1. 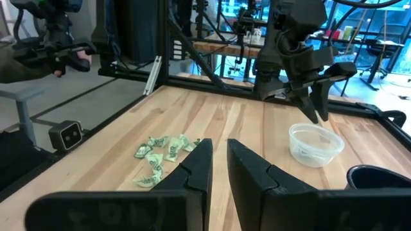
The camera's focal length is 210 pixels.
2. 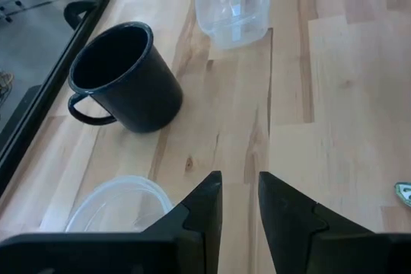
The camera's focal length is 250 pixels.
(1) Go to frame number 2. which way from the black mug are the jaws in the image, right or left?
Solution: Right
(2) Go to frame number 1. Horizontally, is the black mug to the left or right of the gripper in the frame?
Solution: Right
